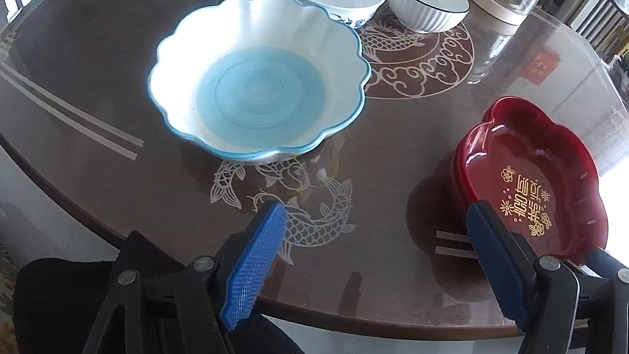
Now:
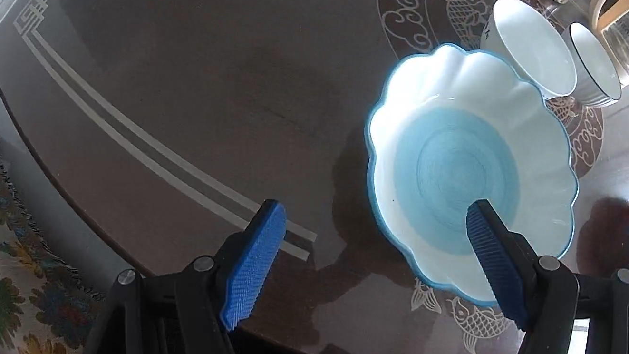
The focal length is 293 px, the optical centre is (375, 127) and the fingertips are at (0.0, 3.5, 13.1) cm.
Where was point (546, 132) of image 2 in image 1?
[337, 39]
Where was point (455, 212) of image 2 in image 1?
[245, 114]
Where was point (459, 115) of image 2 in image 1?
[260, 50]
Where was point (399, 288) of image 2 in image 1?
[200, 184]
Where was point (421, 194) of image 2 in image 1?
[217, 105]
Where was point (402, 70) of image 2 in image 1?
[191, 18]
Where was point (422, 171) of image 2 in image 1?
[219, 90]
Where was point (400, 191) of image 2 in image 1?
[200, 106]
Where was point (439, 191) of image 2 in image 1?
[233, 101]
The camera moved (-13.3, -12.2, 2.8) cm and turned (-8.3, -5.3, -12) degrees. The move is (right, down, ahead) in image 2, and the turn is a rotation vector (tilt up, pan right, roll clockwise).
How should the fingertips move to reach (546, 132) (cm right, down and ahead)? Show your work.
Match in image 1: (337, 39)
Lens distortion: too large to triangulate
Depth by eye: about 21.5 cm
Right of the camera: about 14.3 cm
Down from the camera: about 0.4 cm
Offset = (right, down, depth) - fingertips = (14.3, 0.4, 21.5) - (0.0, 3.5, 13.1) = (14.3, -3.1, 8.4) cm
Would the fingertips close on that exact spot? no
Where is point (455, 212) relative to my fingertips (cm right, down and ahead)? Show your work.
Match in image 1: (245, 114)
Lens distortion: too large to triangulate
Depth by eye: about 19.8 cm
Right of the camera: about 5.7 cm
Down from the camera: about 6.1 cm
Offset = (right, down, depth) - fingertips = (5.7, 6.1, 19.8) - (0.0, 3.5, 13.1) = (5.7, 2.6, 6.7) cm
Would the fingertips close on that exact spot? no
